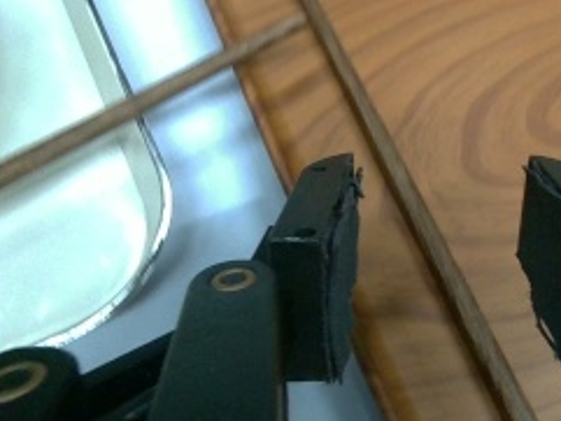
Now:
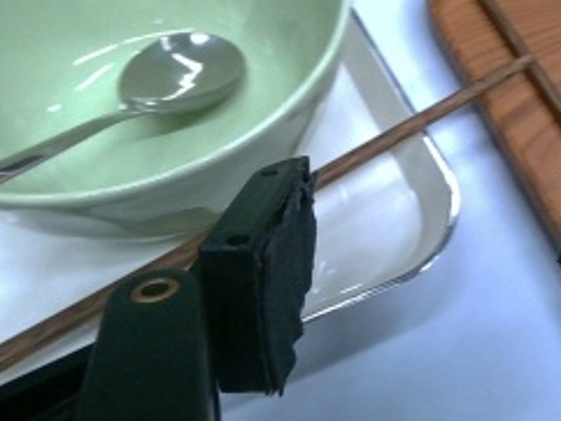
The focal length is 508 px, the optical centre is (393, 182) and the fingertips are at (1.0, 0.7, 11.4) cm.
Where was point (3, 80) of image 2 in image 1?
out of view
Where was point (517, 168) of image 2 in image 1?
[281, 162]
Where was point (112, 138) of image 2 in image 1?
out of view
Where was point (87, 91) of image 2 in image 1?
out of view
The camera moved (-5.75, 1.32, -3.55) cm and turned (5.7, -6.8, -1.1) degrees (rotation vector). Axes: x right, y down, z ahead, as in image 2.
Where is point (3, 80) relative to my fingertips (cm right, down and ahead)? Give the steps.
Same point in image 1: out of view, so can't triangulate
Depth ≈ 15.1 cm
Right of the camera ≈ -11.8 cm
Down from the camera ≈ -3.1 cm
From the fingertips = (right, down, depth) − fingertips = (-11.8, -3.1, 15.1) − (1.0, 0.7, 11.4) = (-12.8, -3.8, 3.7) cm
Between the fingers? no
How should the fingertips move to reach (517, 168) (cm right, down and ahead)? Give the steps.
Same point in image 1: (281, 162)
Lens distortion: small
Without the rotation = (281, 162) rotated by (-5.7, 6.8, 1.1) degrees = (343, 211)
Shift in x = 343 − 517 = -174 px
Pixels from centre = 343 − 393 = -50 px
Depth = (focal length × move right − pixels from centre × move ahead) / shift = (508 × (-5.75) − (-50) × (-3.55)) / (-174) = (-2921 − 177.5) / (-174) = -3098.5 / (-174) = 17.8 cm
Right of the camera = (x − centre x) × depth / focal length = (517 − 393) × 17.8 / 508 = 4.3 cm
Down from the camera = (y − centre y) × depth / focal length = (168 − 182) × 17.8 / 508 = -0.5 cm
From the fingertips = (right, down, depth) − fingertips = (4.3, -0.5, 17.8) − (1.0, 0.7, 11.4) = (3.3, -1.2, 6.4) cm
Between the fingers? no
